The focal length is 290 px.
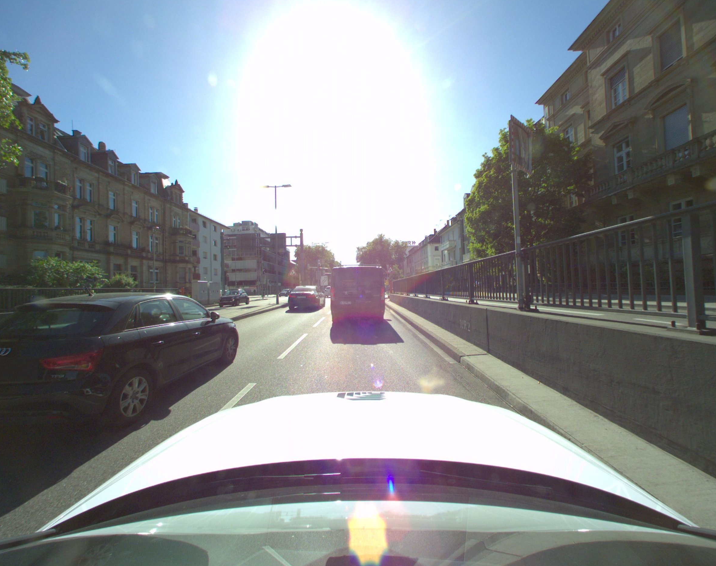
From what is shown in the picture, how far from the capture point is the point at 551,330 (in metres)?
3.63

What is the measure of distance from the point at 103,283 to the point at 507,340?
39.9 meters

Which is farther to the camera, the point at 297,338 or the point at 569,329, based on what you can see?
the point at 297,338

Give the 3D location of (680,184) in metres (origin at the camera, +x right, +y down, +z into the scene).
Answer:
(14.52, -4.35, 13.19)

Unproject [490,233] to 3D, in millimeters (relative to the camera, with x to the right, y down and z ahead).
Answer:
(10197, -3773, 22570)

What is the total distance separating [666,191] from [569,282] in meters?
17.0

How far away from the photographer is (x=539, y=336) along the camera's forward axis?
12.7ft

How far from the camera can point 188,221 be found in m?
49.5

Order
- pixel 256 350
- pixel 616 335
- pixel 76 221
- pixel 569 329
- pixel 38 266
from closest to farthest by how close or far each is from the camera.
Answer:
pixel 616 335, pixel 569 329, pixel 256 350, pixel 38 266, pixel 76 221

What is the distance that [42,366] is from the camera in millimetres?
2439

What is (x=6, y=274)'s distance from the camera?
73.7ft

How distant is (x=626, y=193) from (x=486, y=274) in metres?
15.6

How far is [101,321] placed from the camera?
3.09m

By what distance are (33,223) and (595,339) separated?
3586 centimetres

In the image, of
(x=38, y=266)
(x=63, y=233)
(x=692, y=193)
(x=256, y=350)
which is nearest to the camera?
(x=256, y=350)

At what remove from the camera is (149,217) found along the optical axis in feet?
129

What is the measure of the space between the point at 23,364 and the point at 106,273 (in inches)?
1507

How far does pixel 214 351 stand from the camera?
508cm

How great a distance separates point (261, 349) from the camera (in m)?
6.90

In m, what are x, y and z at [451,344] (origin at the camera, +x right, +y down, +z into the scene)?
(2.02, 1.31, 6.36)

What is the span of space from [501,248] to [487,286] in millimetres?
20496

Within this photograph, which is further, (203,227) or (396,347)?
(203,227)

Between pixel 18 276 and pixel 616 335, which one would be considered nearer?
pixel 616 335
